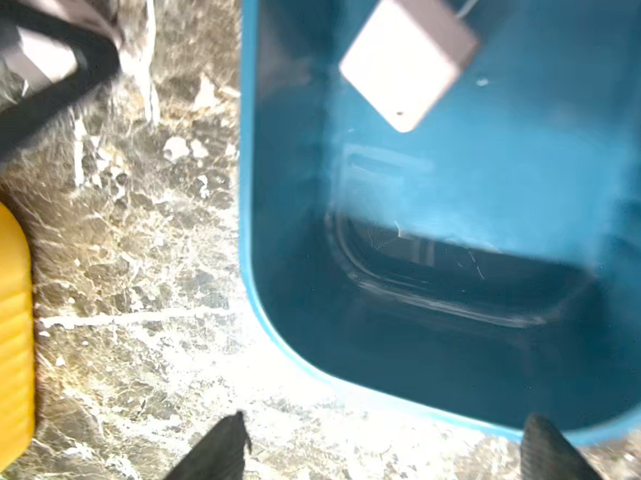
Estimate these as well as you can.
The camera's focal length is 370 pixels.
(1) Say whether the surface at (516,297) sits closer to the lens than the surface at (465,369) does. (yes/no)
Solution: no
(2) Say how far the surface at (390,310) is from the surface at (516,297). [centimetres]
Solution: ~6.6 centimeters
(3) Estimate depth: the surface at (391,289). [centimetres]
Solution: ~19.9 centimeters
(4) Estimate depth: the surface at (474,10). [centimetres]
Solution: ~15.0 centimeters
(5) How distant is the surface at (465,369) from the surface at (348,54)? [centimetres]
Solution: ~13.5 centimeters
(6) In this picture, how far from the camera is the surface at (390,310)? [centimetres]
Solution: ~18.9 centimeters
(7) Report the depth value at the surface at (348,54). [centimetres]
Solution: ~14.9 centimeters
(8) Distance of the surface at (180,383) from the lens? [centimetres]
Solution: ~28.5 centimeters
